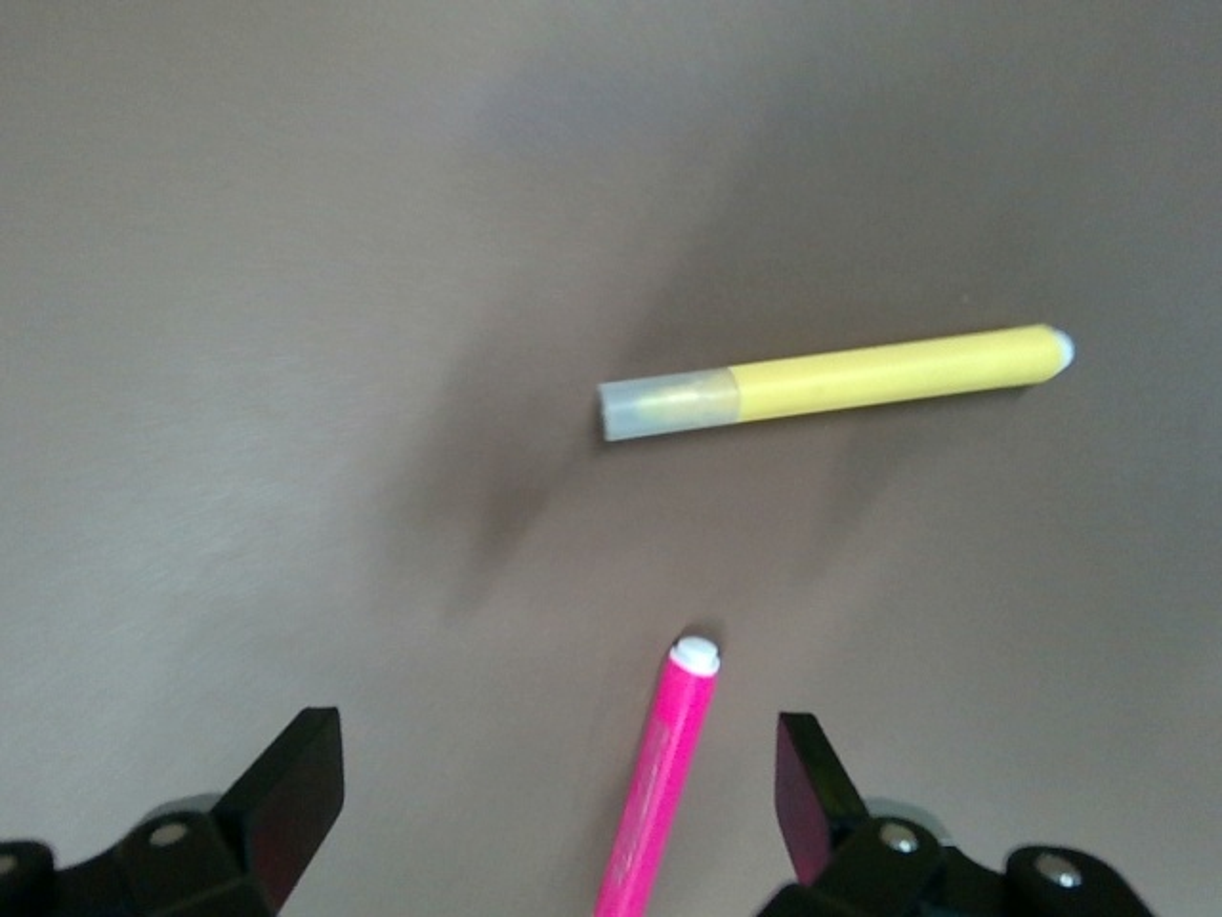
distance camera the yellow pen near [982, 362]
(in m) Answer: 0.201 m
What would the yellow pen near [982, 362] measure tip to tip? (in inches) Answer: 5.2 in
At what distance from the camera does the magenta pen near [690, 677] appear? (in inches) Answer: 8.4 in
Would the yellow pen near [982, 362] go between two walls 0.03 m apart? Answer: yep
